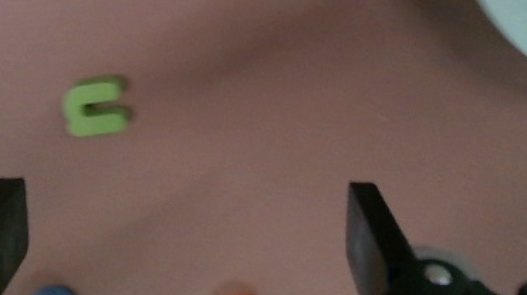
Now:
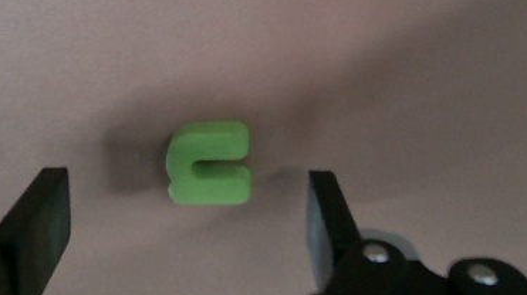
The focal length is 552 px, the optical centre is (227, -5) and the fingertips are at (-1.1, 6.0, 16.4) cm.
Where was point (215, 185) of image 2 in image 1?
[99, 120]
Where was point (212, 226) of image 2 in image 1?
[99, 149]
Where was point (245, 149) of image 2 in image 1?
[118, 93]
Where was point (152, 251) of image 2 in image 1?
[60, 173]
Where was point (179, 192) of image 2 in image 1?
[74, 127]
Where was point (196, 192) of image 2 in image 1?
[86, 126]
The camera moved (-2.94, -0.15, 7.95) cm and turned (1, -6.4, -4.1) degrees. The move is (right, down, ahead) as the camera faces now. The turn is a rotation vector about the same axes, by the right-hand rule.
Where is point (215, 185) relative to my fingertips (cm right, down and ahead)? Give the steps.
In image 1: (99, 120)
Lens distortion: small
Corrected for the turn = (99, 120) rotated by (-1, 6.4, 4.1) degrees = (153, 120)
Disparity in y = 120 - 185 = -65 px
Pixels from centre = 120 - (-5) = 125 px
Depth = (focal length × move down - pixels from centre × move ahead) / disparity = (552 × (-0.15) - 125 × 7.95) / (-65) = (-82.8 - 993.75) / (-65) = -1076.55 / (-65) = 16.6 cm
Right of the camera = (x - centre x) × depth / focal length = (215 - 227) × 16.6 / 552 = -0.4 cm
Down from the camera = (y - centre y) × depth / focal length = (185 - (-5)) × 16.6 / 552 = 5.7 cm
From the fingertips = (right, down, depth) - fingertips = (-0.4, 5.7, 16.6) - (-1.1, 6.0, 16.4) = (0.7, -0.3, 0.2) cm
Between the fingers? yes
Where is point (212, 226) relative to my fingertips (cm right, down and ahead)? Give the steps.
In image 1: (99, 149)
Lens distortion: small
Corrected for the turn = (99, 149) rotated by (-1, 6.4, 4.1) degrees = (151, 149)
Disparity in y = 149 - 226 = -77 px
Pixels from centre = 149 - (-5) = 154 px
Depth = (focal length × move down - pixels from centre × move ahead) / disparity = (552 × (-0.15) - 154 × 7.95) / (-77) = (-82.8 - 1224.3) / (-77) = -1307.1 / (-77) = 17.0 cm
Right of the camera = (x - centre x) × depth / focal length = (212 - 227) × 17.0 / 552 = -0.5 cm
Down from the camera = (y - centre y) × depth / focal length = (226 - (-5)) × 17.0 / 552 = 7.1 cm
From the fingertips = (right, down, depth) - fingertips = (-0.5, 7.1, 17.0) - (-1.1, 6.0, 16.4) = (0.6, 1.1, 0.6) cm
Between the fingers? maybe
